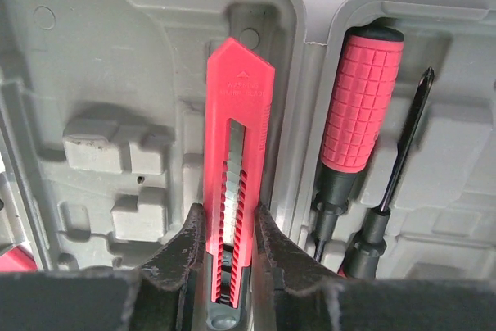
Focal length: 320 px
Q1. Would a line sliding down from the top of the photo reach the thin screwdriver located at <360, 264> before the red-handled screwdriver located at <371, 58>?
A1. No

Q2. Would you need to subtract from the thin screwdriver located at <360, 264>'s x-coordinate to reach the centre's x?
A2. Yes

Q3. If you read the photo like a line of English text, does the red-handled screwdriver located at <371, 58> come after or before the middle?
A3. After

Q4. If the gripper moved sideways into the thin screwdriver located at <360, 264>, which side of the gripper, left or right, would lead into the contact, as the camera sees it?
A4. Right

